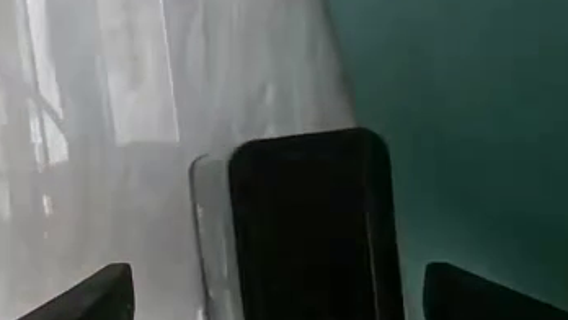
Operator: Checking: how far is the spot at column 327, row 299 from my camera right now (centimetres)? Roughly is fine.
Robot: 10
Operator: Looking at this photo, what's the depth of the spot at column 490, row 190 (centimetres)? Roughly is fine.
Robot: 12
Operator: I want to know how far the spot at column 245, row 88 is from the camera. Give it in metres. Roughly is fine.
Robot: 0.18
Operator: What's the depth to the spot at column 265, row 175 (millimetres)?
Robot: 95
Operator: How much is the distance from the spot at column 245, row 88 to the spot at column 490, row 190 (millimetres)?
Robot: 90
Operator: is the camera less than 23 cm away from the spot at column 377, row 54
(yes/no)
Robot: Yes
